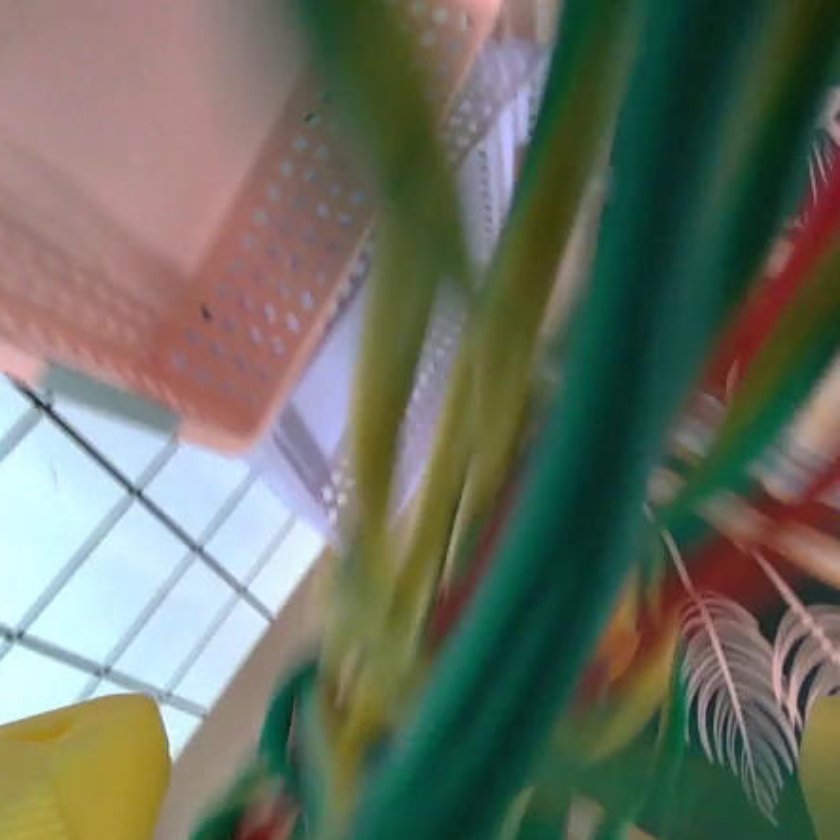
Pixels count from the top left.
Compute the left/right, up/down and forward/back components of the move to the pink basket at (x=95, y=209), in the hand frame. Use a full sentence.
Shift 172 mm to the left, 25 mm up and 277 mm forward.

